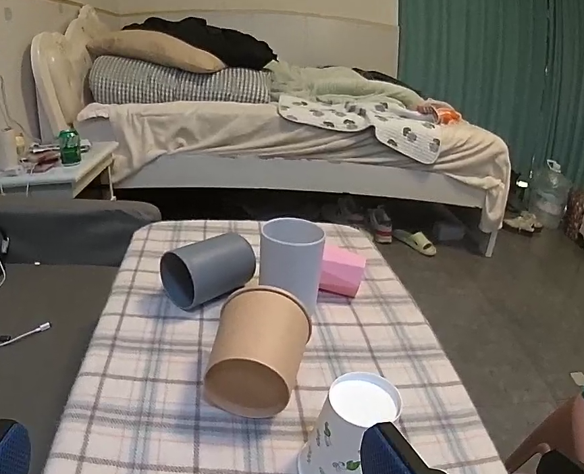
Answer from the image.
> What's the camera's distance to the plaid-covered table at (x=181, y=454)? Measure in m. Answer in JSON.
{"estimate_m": 0.29}
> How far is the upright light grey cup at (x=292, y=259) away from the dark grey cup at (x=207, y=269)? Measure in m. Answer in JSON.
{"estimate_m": 0.10}
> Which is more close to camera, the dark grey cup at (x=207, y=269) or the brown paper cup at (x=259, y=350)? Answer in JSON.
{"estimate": "brown paper cup"}
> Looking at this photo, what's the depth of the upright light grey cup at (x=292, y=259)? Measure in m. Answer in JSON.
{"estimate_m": 0.43}
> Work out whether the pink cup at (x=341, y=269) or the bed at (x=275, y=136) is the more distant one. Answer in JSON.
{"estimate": "bed"}
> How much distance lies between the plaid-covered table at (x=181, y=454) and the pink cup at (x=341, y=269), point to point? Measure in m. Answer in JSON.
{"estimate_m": 0.30}
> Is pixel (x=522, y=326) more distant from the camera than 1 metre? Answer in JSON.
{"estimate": true}
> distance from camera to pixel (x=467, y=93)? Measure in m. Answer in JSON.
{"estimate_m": 3.24}
